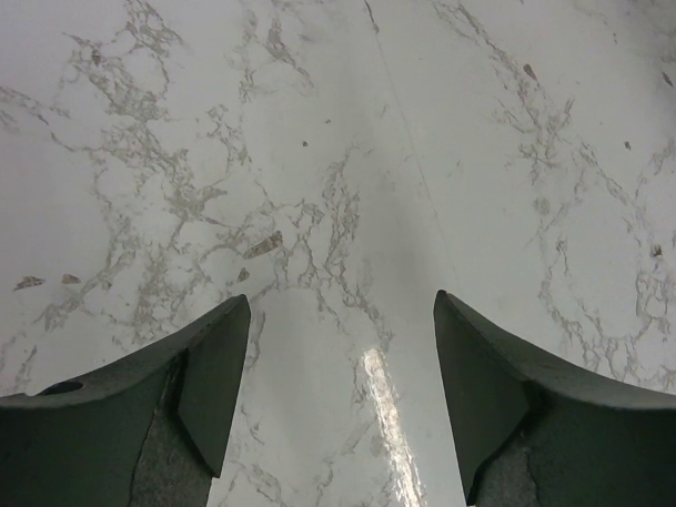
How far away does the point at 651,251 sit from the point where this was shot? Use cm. 31.2 cm
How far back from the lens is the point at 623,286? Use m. 0.302 m
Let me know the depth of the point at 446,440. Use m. 0.257 m
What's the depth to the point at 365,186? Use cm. 28.0 cm
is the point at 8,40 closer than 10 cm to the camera nope
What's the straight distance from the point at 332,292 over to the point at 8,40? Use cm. 24.1 cm
